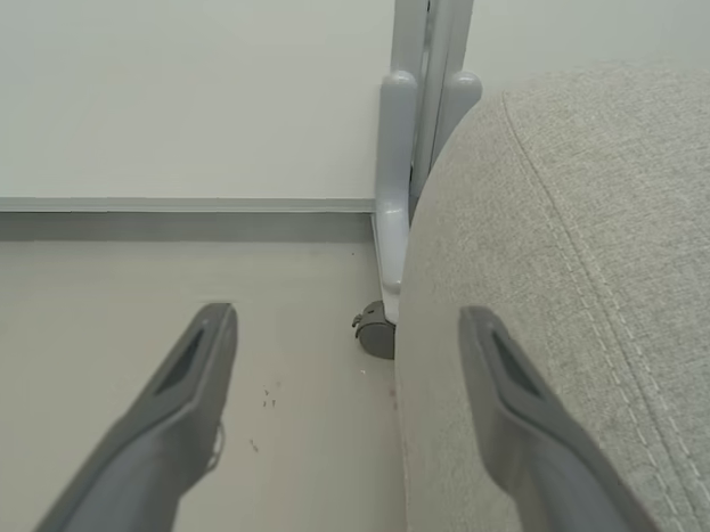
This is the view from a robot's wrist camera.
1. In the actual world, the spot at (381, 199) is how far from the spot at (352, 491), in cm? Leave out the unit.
33.7
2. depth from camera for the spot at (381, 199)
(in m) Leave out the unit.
0.673
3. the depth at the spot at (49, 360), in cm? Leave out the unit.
57.6
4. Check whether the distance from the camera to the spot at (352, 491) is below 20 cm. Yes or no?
No
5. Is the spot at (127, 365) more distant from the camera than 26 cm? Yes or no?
Yes
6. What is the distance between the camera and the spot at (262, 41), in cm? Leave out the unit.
57.5
